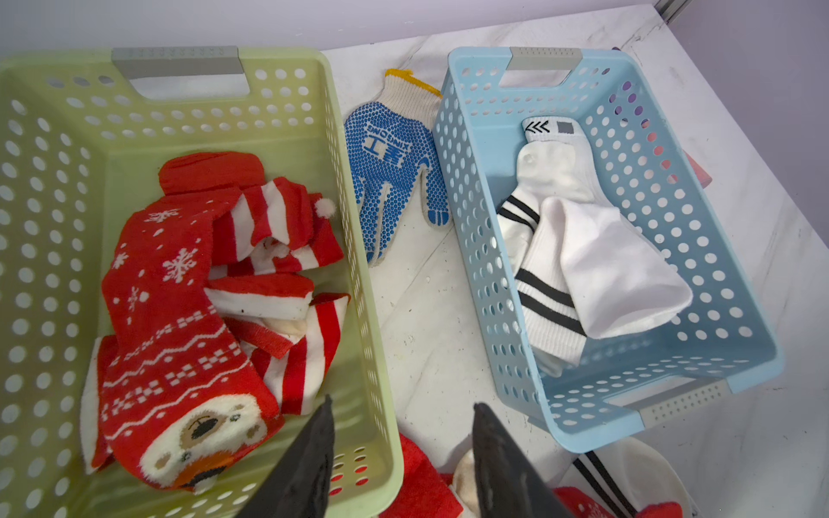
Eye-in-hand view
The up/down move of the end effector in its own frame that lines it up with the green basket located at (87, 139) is 6.0 centimetres up.
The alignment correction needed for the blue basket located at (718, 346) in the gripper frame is 27.3 centimetres right and 9.4 centimetres down.
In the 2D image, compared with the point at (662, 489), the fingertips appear higher.
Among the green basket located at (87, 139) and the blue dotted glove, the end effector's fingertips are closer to the blue dotted glove.
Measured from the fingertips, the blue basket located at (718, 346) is 31.7 centimetres away.
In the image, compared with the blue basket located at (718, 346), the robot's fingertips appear lower.
